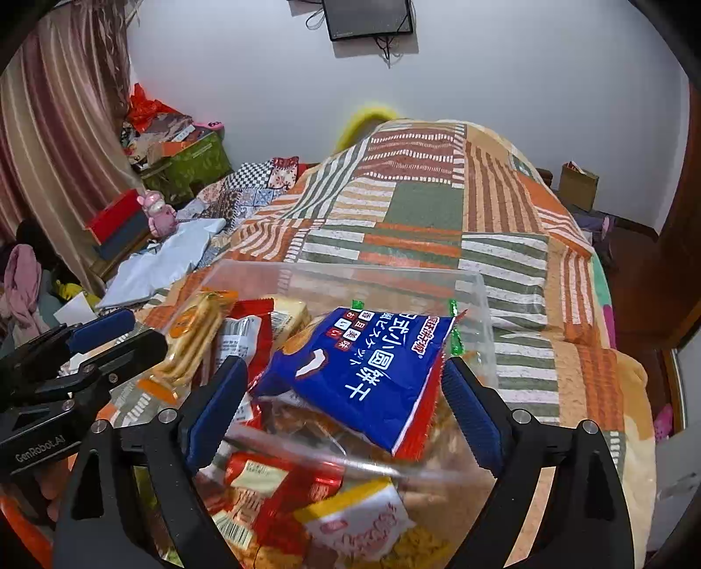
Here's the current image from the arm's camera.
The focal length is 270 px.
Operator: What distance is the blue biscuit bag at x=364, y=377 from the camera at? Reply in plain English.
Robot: 4.8 inches.
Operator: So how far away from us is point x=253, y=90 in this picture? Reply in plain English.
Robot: The camera is 47.6 inches from point x=253, y=90.
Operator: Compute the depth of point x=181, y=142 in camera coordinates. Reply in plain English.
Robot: Close to 46.5 inches.
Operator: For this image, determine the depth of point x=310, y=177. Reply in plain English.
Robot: Looks like 20.2 inches.
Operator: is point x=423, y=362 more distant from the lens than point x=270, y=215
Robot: Nope
